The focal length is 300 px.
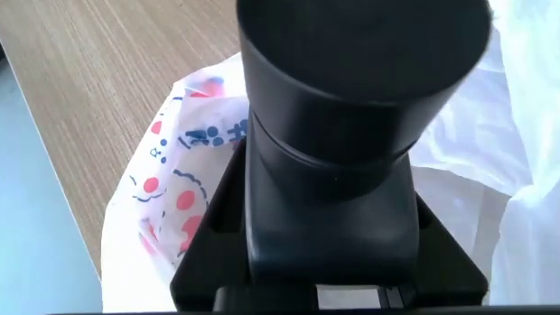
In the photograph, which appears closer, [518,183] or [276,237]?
[276,237]

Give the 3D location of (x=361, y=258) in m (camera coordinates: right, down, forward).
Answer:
(0.018, 0.022, 0.066)

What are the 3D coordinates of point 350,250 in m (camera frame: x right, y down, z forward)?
(0.016, 0.021, 0.065)

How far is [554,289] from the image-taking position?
13.0cm

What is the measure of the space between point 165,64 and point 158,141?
134mm

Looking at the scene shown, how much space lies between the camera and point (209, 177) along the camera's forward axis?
9.96 inches

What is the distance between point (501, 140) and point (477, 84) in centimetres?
3.8

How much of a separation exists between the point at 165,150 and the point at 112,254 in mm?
75

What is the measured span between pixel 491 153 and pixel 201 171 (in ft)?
0.690

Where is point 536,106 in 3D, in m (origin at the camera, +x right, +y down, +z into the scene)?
(0.116, -0.023, 0.133)

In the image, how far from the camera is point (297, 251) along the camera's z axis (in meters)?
0.065

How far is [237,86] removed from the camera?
226 mm

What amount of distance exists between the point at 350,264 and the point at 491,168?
0.528ft

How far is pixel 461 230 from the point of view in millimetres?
206

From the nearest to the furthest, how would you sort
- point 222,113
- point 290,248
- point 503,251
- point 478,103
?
point 290,248 → point 503,251 → point 478,103 → point 222,113

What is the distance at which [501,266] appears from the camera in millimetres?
145

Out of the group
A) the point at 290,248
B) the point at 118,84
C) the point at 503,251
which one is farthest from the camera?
the point at 118,84

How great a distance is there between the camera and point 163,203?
22.9 cm

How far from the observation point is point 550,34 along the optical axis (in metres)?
0.122

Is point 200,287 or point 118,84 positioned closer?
point 200,287

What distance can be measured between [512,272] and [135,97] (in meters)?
0.323

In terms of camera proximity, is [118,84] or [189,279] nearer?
[189,279]

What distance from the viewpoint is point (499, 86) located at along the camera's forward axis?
0.166 metres
